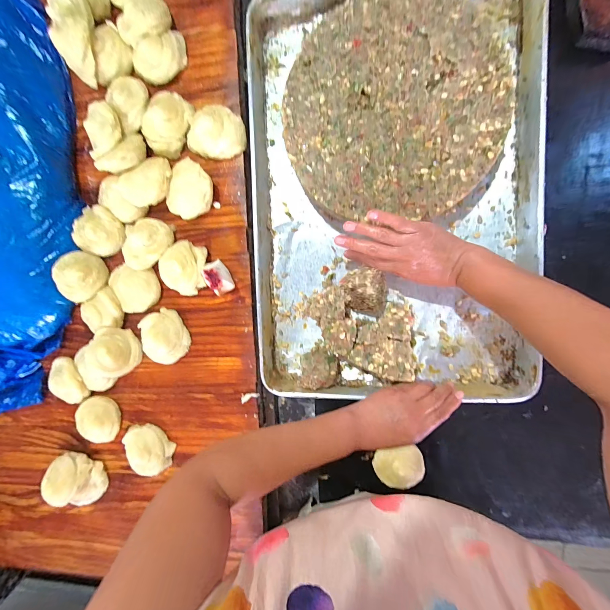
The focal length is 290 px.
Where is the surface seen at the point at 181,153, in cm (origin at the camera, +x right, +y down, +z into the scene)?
(-19.8, -24.4, 47.0)

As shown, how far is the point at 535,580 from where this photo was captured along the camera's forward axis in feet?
0.65

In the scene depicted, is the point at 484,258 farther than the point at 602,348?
Yes

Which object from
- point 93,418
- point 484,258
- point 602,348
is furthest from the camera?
point 93,418

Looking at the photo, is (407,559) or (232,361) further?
(232,361)

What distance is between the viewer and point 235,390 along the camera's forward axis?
1.611ft

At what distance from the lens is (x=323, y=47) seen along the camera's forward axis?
0.40 metres

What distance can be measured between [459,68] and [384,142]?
0.13 metres

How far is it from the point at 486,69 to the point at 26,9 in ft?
2.29

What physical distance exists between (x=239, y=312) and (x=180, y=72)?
38.7 cm

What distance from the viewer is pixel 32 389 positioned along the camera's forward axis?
52.7 centimetres

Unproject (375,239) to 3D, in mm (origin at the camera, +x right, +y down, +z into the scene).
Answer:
(94, -87, 389)

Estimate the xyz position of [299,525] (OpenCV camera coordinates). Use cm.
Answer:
(-0.5, 22.7, 30.2)

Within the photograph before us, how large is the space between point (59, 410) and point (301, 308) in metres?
0.49

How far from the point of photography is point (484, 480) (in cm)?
49.1

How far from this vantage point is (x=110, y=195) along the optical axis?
464 mm

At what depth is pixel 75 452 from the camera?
53.3cm

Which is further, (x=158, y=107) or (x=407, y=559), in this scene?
(x=158, y=107)

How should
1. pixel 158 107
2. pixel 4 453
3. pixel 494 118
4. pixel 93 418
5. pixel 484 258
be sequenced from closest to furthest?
pixel 484 258 < pixel 494 118 < pixel 158 107 < pixel 93 418 < pixel 4 453

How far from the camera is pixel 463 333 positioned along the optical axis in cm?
45.6

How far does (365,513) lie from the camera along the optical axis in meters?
0.31

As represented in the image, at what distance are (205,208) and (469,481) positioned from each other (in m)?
0.62

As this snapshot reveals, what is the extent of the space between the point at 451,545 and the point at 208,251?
468 millimetres
